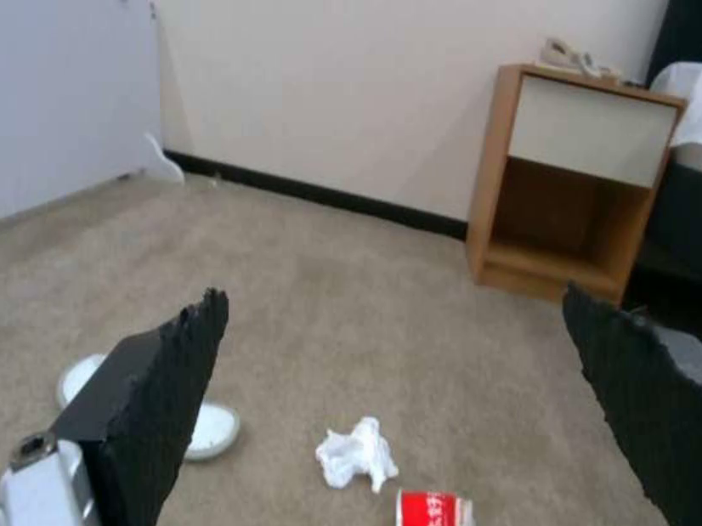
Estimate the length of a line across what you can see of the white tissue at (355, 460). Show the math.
True size ~ 9.5 cm
Edges: (324, 472), (388, 448)
Size in the image = sqrt((388 - 324)**2 + (472 - 448)**2) = 68 px
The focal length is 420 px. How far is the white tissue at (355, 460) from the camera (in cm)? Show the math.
Distance = focal length * true size / size in the image = 420 * 9.5 / 68 = 58.7 cm
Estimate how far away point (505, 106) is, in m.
1.108
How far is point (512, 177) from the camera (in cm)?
135.9
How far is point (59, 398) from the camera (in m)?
0.583
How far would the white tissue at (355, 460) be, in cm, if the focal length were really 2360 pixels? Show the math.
Distance = focal length * true size / size in the image = 2360 * 9.5 / 68 = 329.7 cm
